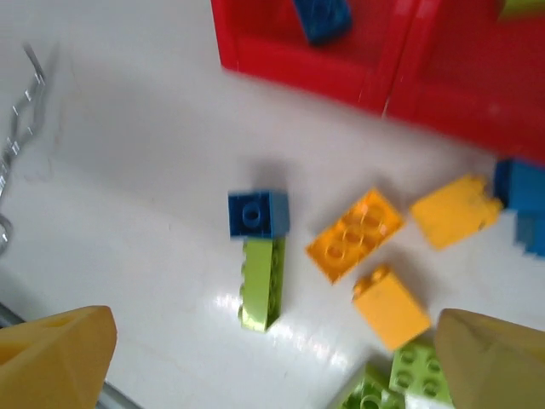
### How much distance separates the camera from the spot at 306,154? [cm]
25.6

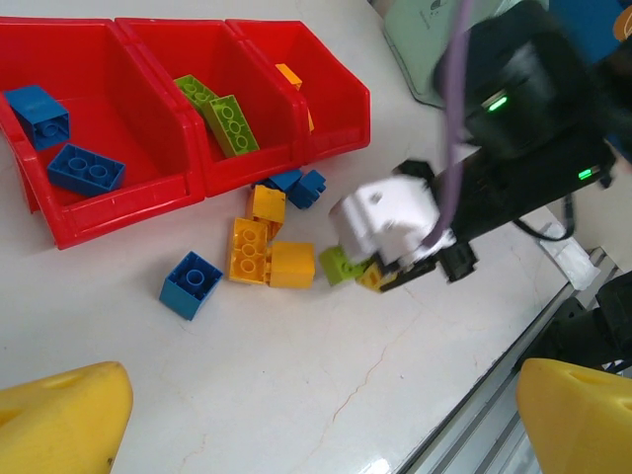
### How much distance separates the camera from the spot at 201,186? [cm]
33.4

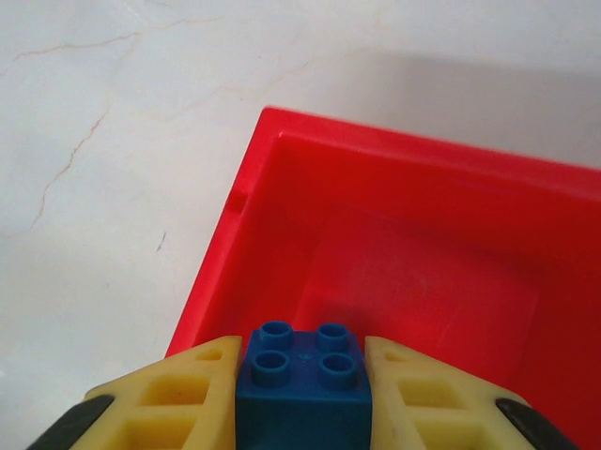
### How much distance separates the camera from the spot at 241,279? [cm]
13.3

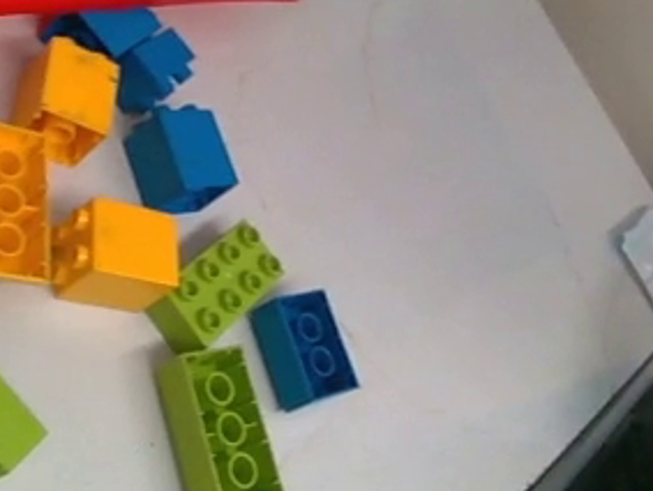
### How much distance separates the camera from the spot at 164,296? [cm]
37.1

